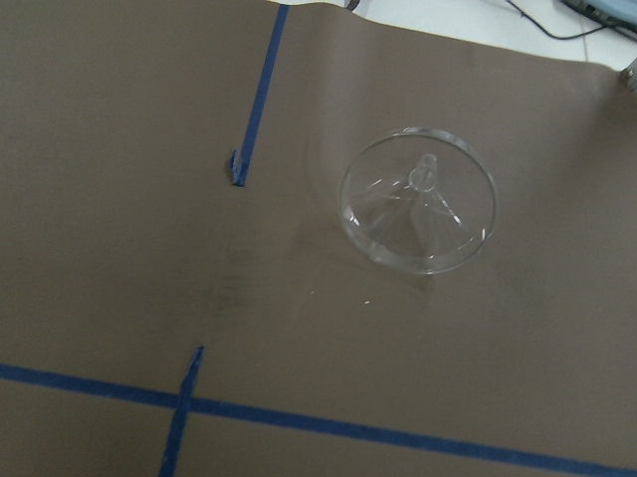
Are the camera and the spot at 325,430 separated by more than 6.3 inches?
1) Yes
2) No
1) Yes
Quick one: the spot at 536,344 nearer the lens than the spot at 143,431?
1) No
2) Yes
1) No
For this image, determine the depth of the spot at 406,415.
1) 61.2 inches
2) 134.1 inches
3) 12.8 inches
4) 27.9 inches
3) 12.8 inches
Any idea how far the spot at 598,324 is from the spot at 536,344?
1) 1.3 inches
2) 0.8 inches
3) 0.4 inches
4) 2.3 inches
4) 2.3 inches
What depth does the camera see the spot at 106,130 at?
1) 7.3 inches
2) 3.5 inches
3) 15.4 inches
3) 15.4 inches
